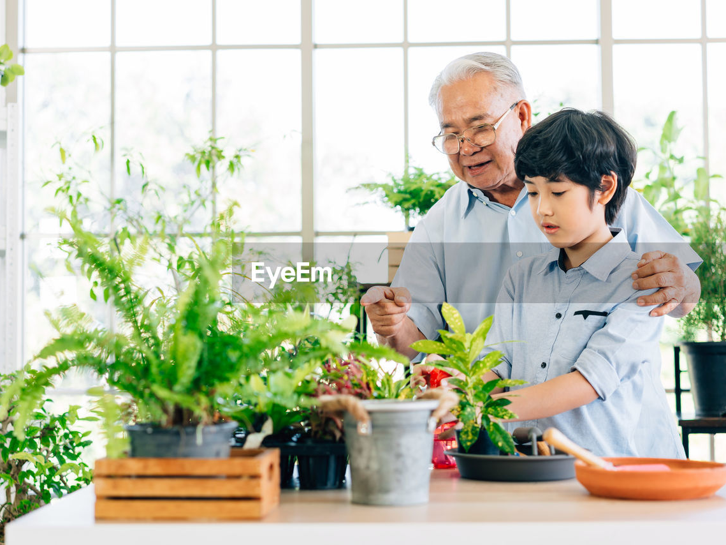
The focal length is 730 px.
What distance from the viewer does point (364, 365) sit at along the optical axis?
45.3 inches

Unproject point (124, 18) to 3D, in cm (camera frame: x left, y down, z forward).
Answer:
(121, -129, 372)

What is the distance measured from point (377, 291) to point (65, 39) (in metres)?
2.72

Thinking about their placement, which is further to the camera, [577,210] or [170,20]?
[170,20]

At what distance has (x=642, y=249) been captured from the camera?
80.2 inches

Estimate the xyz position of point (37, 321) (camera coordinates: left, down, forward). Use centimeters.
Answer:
(161, 24, 361)

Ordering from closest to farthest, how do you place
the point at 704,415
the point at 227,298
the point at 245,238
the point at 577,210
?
1. the point at 577,210
2. the point at 227,298
3. the point at 704,415
4. the point at 245,238

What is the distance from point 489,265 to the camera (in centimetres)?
230

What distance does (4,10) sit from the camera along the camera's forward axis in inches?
143

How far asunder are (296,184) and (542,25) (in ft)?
4.82

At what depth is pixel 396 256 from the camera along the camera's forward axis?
10.3 feet

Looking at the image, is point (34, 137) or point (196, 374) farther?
point (34, 137)

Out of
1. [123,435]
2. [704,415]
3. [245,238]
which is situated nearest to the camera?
[123,435]

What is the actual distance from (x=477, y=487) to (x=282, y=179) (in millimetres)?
2710

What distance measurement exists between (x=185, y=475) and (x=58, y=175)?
9.44 ft

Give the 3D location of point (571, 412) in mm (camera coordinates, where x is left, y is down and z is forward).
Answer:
(-461, 310, 1632)

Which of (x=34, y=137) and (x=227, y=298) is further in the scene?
(x=34, y=137)

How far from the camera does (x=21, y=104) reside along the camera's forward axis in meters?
3.66

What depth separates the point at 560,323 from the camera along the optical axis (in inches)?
66.7

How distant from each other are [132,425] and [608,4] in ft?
11.4

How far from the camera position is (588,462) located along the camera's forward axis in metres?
1.06

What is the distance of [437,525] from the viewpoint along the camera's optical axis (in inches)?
33.6

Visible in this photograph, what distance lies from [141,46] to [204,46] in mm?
323
